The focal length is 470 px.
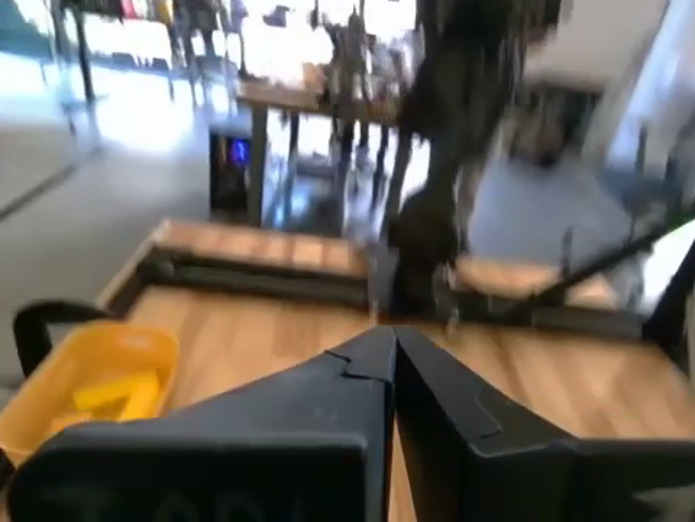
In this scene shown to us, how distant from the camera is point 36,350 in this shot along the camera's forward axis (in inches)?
20.42

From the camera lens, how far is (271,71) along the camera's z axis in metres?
2.021

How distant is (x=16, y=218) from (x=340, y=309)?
2.386 metres

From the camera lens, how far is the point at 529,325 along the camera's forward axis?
658mm

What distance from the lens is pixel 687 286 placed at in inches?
24.25

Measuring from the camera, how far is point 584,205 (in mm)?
3425

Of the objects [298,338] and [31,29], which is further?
[31,29]

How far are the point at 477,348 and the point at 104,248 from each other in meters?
2.082

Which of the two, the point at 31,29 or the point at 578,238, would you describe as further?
the point at 31,29

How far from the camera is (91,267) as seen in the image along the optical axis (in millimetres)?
2073

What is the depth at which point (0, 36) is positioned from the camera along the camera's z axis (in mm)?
3758

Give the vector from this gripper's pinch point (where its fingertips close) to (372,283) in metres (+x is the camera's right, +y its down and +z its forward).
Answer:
(0.026, 0.012, 0.555)

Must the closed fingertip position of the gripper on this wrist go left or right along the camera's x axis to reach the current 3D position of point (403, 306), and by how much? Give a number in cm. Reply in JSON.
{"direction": "right", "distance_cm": 6.6}

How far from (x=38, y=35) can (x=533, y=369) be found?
15.140ft

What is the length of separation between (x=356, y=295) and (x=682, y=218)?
16.61 inches

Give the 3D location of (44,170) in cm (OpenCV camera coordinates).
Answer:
(-185.1, -55.2, 283.9)

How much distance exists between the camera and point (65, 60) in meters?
3.837

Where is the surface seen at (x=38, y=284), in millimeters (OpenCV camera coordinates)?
(-1275, 99, 1915)

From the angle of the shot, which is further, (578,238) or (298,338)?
(578,238)

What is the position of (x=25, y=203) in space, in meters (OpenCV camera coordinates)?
(-1.718, -0.305, 2.478)

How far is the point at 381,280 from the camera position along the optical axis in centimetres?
66.8

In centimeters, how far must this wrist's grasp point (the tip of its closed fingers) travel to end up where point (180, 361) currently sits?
46.2

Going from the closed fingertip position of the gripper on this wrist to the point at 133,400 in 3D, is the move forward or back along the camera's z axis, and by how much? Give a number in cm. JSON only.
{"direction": "forward", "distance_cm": 32.2}

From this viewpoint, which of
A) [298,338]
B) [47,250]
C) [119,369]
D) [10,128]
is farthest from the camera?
[10,128]

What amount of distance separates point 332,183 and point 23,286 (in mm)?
1639

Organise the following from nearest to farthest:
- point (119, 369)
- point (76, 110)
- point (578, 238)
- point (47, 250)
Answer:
1. point (119, 369)
2. point (47, 250)
3. point (578, 238)
4. point (76, 110)

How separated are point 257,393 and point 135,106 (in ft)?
14.993
